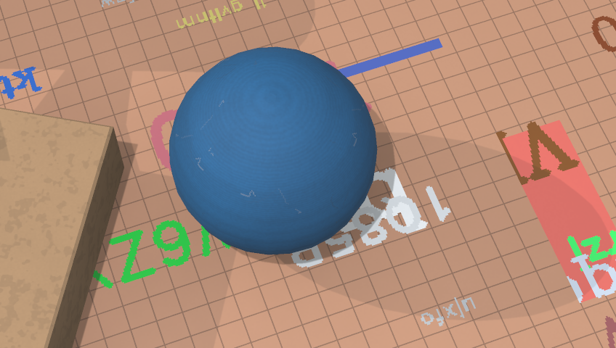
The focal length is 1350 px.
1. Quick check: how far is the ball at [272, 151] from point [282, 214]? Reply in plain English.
Between the ball at [272, 151] and point [282, 214], the distance is 1.8 centimeters.
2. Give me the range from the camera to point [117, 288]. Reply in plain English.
By my estimate, point [117, 288] is 40.7 centimeters from the camera.
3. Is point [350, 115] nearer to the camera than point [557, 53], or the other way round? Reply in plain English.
Of point [557, 53] and point [350, 115], the lower depth value goes to point [350, 115].
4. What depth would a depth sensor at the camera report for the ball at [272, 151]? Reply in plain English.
Measured from the camera, the ball at [272, 151] is 36.4 centimeters away.
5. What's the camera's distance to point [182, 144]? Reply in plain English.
Point [182, 144] lies at roughly 37.7 centimeters from the camera.
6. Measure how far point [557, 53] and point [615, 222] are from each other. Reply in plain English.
Point [557, 53] and point [615, 222] are 6.3 centimeters apart.
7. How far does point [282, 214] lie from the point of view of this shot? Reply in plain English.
The range from the camera to point [282, 214] is 37.0 centimeters.
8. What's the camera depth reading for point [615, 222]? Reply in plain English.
Seen from the camera, point [615, 222] lies at a depth of 41.7 centimeters.
